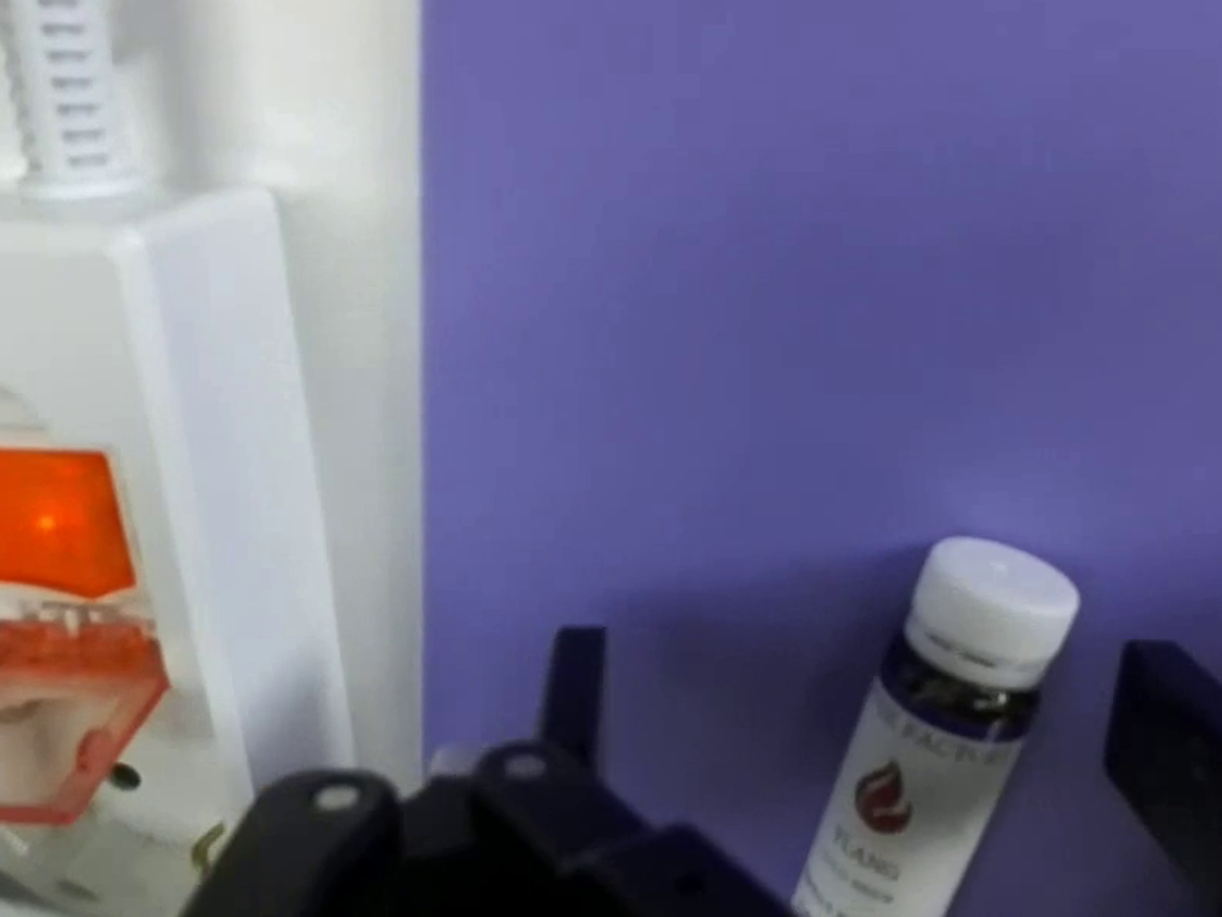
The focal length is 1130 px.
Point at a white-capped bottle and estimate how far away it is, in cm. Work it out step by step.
Pixel: (921, 753)
Edges: (862, 713), (1010, 777)
Apparent size = √((1010 − 862)² + (777 − 713)²) = 161 px
Physical size ≈ 2.4 cm
Distance = focal length × physical size ÷ apparent size = 1130 × 2.4 ÷ 161 = 16.8 cm
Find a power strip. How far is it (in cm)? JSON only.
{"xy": [25, 314], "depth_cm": 13.3}
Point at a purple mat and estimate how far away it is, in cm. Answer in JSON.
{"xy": [978, 277], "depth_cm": 15.7}
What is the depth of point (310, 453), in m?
0.181
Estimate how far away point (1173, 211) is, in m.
0.151
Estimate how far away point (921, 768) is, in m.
0.167
